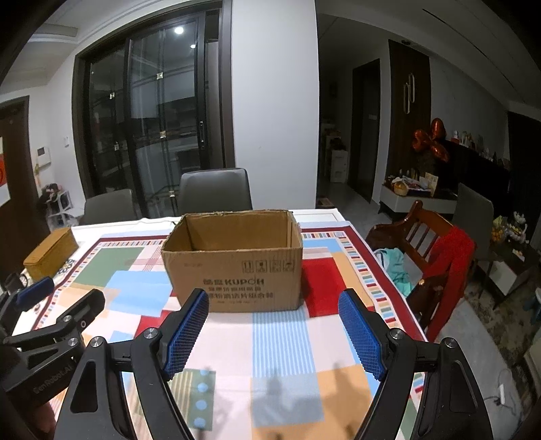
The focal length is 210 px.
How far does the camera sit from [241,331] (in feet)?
1.15

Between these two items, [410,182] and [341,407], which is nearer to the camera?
[341,407]

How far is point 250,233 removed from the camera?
0.46m

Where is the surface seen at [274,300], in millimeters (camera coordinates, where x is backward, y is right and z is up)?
(-366, 1, -121)

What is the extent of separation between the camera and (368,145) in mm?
2686

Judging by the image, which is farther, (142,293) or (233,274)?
(142,293)

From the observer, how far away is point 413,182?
6.582 feet

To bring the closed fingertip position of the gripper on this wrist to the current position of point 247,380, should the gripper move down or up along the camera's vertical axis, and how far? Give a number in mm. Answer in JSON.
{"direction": "down", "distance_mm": 193}

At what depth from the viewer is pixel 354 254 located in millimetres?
548

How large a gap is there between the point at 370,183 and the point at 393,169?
21.68 inches

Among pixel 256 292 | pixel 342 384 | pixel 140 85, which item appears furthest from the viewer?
pixel 140 85

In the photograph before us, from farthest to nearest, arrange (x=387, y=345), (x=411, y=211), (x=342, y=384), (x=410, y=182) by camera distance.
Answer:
(x=410, y=182), (x=411, y=211), (x=342, y=384), (x=387, y=345)

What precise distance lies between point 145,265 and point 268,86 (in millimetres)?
1303

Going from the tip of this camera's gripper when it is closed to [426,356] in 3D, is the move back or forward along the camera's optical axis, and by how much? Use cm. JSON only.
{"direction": "back", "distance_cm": 7.2}

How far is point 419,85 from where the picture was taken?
1.59 meters

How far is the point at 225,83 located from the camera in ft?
3.70

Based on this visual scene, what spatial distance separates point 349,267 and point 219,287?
0.33 metres

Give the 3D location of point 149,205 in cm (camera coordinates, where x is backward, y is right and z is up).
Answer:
(-167.6, -114.6, 25.5)

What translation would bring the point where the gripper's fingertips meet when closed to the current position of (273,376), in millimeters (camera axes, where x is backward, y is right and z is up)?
(-142, -1, -188)

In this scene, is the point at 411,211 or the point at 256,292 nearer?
the point at 256,292

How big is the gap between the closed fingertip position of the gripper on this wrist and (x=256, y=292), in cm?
23.5

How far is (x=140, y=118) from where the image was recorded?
1261 mm

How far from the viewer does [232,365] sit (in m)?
0.29

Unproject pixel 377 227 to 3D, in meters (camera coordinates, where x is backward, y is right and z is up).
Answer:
(-0.763, 0.416, 0.024)

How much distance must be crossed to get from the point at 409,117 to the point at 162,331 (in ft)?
9.28

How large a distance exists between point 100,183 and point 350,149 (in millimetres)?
3588

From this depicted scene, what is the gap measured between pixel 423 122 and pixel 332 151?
170.2cm
